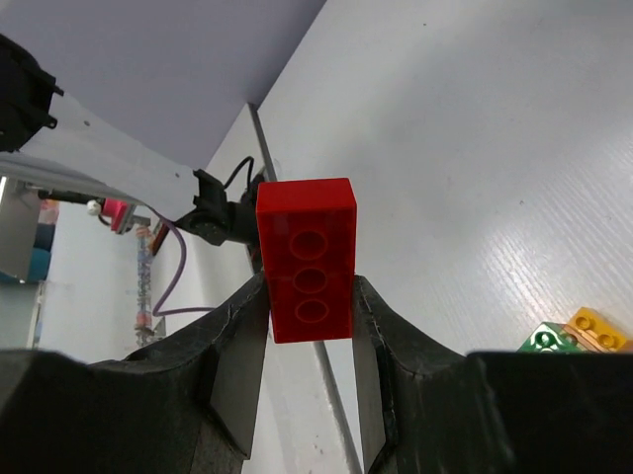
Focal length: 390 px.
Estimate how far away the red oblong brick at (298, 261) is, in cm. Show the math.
True size: about 3.1 cm
Edges: (263, 263), (354, 258)
Apparent size = sqrt((354 - 263)^2 + (263 - 258)^2) = 91 px
Depth = focal length * true size / apparent size = 390 * 3.1 / 91 = 13.3 cm
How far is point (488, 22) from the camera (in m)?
0.381
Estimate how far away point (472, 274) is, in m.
0.345
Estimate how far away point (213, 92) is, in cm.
75.6
